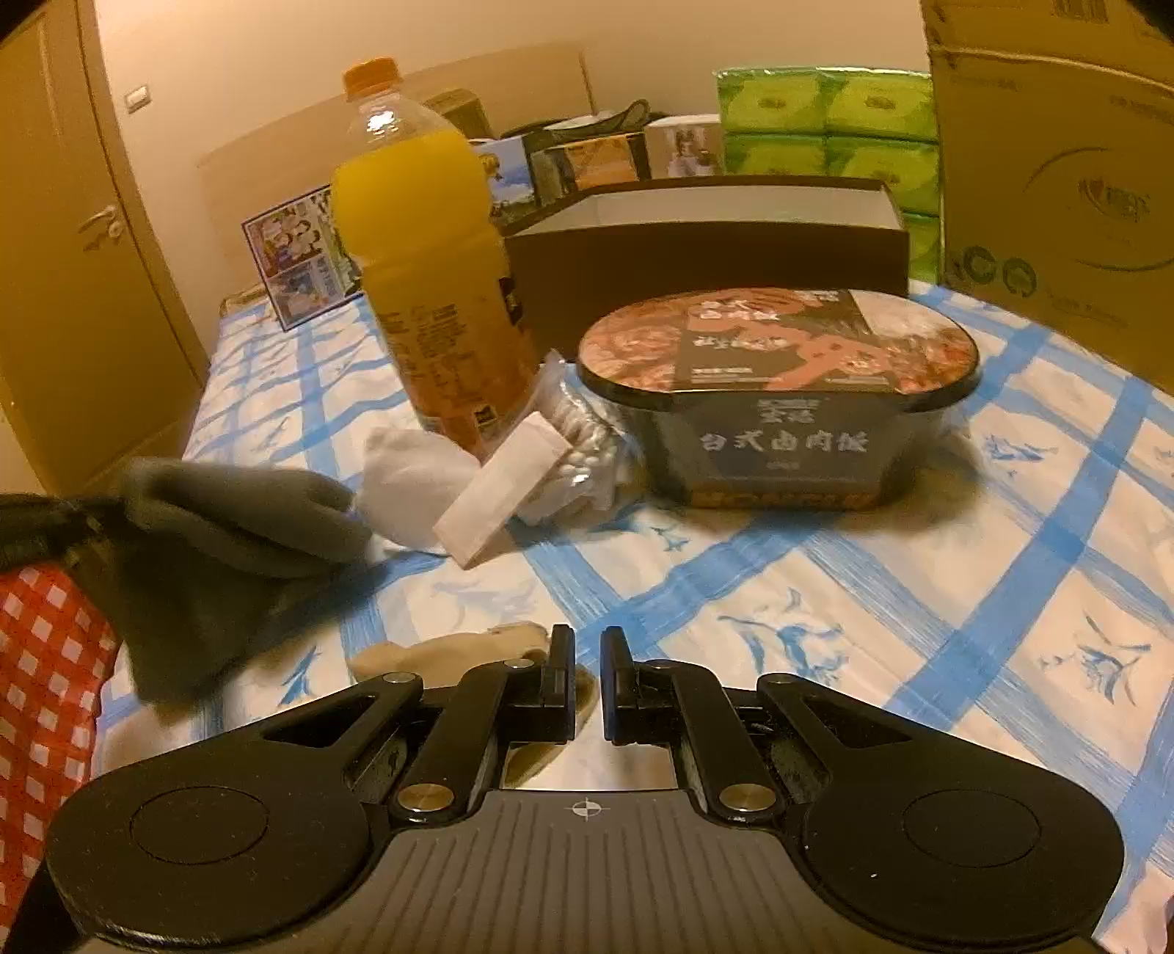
Q: How much does the white paper packet measure along its longest side?
A: Roughly 9.0 centimetres.
Q: How far do you reckon the white paper packet at x=507, y=485 is from the blue-checked bedsheet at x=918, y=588?
A: Roughly 21.1 centimetres.
Q: Can you tell how far the white paper packet is from the camera?
A: Roughly 28.4 centimetres.
Q: what is distance of the blue-checked bedsheet to the camera
A: Roughly 21.9 centimetres.
